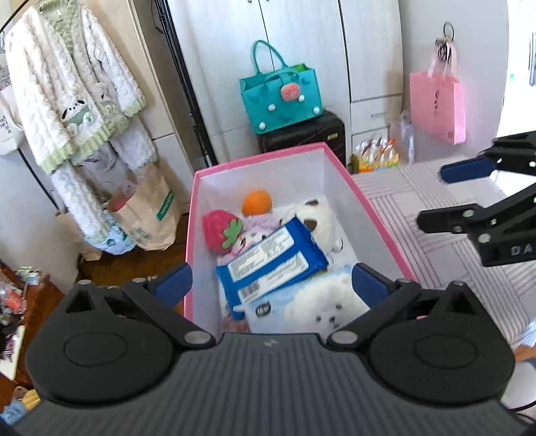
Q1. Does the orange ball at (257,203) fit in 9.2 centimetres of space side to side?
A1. yep

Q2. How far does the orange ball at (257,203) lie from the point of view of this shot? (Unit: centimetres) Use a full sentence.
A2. From the lens, the orange ball at (257,203) is about 39.2 centimetres away.

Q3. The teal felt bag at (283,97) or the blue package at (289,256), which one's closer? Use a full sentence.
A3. Comparing the blue package at (289,256) with the teal felt bag at (283,97), the nearer to the camera is the blue package.

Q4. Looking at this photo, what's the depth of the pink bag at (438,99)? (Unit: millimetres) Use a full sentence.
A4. The distance between the lens and the pink bag at (438,99) is 801 millimetres.

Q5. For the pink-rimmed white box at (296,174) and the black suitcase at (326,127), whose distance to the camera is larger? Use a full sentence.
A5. Ranking the pink-rimmed white box at (296,174) and the black suitcase at (326,127) by depth, the farther comes out as the black suitcase.

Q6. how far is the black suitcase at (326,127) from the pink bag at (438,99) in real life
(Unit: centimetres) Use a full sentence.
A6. The direct distance between the pink bag at (438,99) and the black suitcase at (326,127) works out to 51.9 centimetres.

